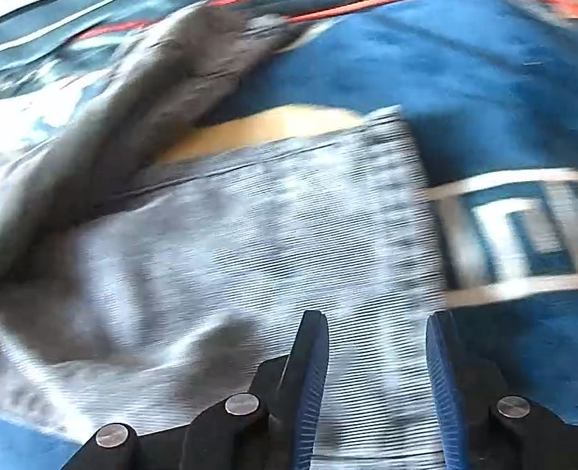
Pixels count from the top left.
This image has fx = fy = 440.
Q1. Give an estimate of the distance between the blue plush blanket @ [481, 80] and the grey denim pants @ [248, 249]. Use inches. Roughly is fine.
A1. 6 inches

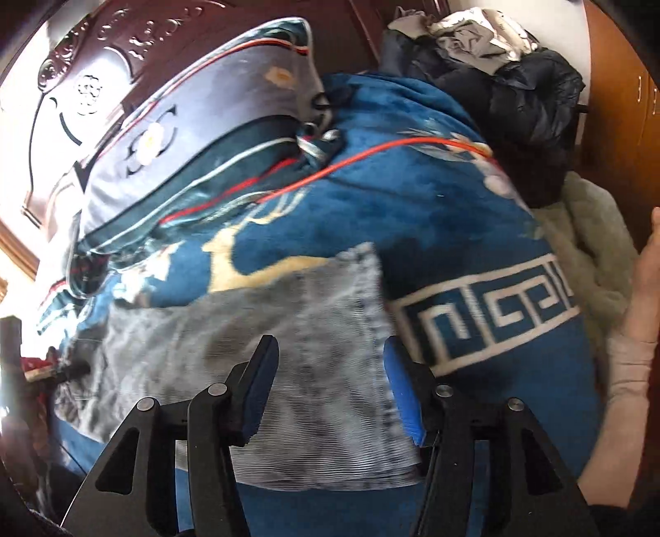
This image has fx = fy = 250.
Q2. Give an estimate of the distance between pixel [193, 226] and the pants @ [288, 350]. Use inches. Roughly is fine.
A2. 10 inches

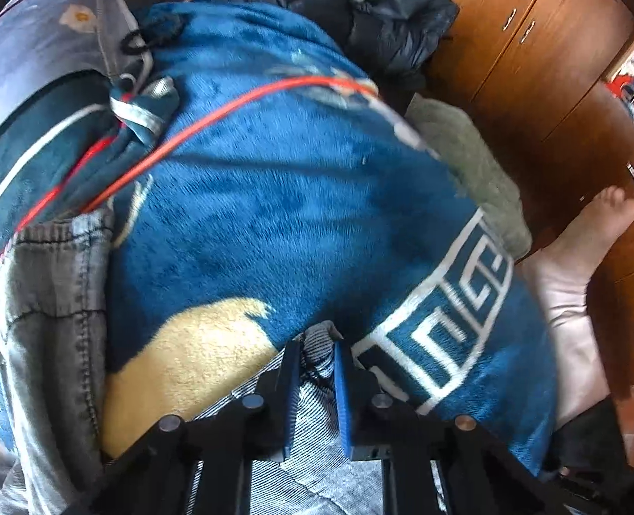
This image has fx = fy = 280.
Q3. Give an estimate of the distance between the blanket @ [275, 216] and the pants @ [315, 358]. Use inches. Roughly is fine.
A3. 3 inches

